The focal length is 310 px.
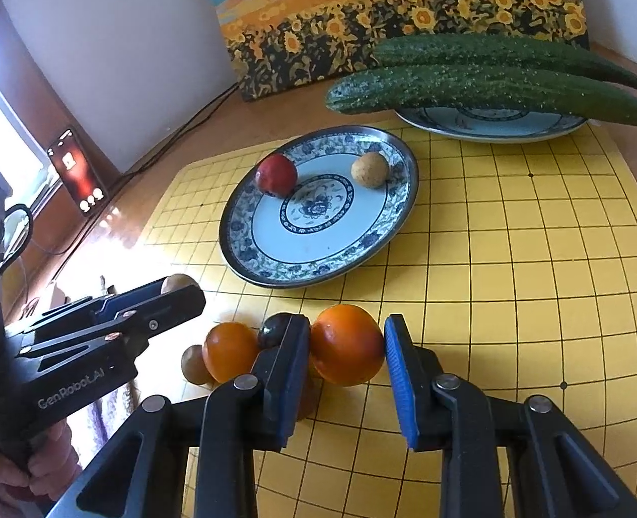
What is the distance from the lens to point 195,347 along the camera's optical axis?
16.8 cm

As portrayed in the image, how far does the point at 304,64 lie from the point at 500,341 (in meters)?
0.39

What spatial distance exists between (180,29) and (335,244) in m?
0.48

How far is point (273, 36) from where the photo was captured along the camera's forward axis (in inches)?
13.23

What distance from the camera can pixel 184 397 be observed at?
17.5 centimetres

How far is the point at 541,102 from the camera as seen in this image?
14.0 centimetres

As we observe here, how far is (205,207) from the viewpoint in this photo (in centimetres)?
28.2

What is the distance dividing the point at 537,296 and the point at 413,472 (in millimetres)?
104

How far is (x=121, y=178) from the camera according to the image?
48.2cm

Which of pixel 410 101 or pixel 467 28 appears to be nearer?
pixel 410 101

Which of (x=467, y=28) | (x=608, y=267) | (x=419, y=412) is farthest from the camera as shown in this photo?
(x=467, y=28)

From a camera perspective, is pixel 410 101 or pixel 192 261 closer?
pixel 410 101

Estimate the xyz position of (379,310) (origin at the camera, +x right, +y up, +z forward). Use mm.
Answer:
(32, -27, 160)

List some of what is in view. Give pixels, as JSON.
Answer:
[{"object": "phone", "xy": [77, 177]}]

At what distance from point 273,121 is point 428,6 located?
0.780 ft

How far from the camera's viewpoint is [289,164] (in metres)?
0.22

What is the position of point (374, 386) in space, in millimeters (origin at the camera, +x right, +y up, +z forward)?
(26, -62, 138)

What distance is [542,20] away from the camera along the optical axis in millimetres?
207
